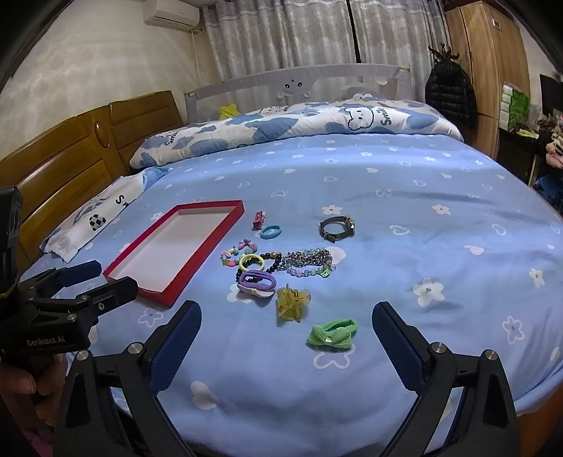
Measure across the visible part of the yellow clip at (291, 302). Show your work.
Real span ≈ 3.7 cm
Endpoints: (286, 319), (295, 289)
Span in pixels = sqrt((295 - 286)^2 + (319 - 289)^2) = 31 px
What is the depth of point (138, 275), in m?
0.337
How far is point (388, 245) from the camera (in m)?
0.310
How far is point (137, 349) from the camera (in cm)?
6.2
